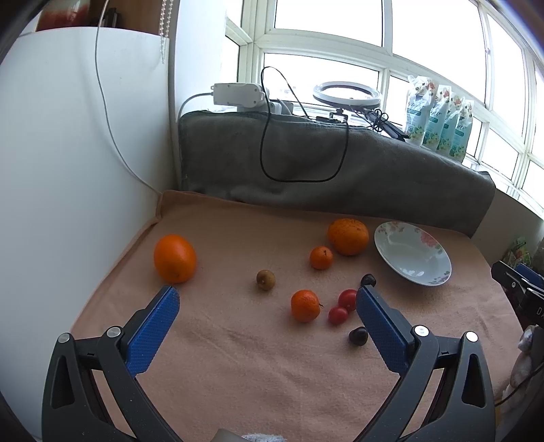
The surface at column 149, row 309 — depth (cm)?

8.0cm

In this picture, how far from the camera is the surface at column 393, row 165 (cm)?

34.4cm

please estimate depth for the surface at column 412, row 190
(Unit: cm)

37.1cm

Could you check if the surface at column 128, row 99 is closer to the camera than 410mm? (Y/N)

Y

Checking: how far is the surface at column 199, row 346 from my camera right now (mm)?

203mm

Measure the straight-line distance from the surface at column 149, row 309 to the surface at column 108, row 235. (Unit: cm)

26.8cm

